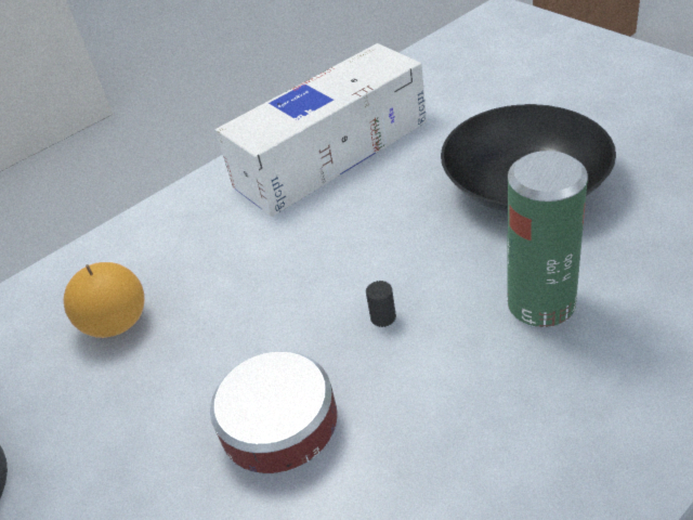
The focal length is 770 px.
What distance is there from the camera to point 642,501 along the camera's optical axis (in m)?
0.47

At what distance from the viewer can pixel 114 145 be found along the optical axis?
7.089 ft

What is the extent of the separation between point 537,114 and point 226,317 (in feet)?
1.17

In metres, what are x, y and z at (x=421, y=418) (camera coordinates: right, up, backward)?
(0.053, -0.112, -0.544)

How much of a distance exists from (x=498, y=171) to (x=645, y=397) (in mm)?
276

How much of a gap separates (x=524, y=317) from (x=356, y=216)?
0.664ft

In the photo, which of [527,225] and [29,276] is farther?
[29,276]

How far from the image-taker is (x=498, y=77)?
0.86 meters

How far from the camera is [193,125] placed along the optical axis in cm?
218.3

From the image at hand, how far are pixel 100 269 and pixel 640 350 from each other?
0.42m

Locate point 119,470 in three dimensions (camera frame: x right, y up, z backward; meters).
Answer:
(-0.159, -0.148, -0.551)

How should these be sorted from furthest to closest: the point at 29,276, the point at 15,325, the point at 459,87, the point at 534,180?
the point at 459,87, the point at 29,276, the point at 15,325, the point at 534,180

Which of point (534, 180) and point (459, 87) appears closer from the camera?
point (534, 180)

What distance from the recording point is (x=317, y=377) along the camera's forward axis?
1.771 feet

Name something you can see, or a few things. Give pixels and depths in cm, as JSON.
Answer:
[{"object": "can", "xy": [274, 412], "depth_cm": 52.4}, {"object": "cap", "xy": [380, 303], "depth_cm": 59.4}, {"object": "bowl", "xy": [515, 137], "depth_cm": 74.6}]

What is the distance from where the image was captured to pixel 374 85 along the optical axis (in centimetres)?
74.4

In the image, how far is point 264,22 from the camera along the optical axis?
259.5cm

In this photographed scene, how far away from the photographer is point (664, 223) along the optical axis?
651 millimetres
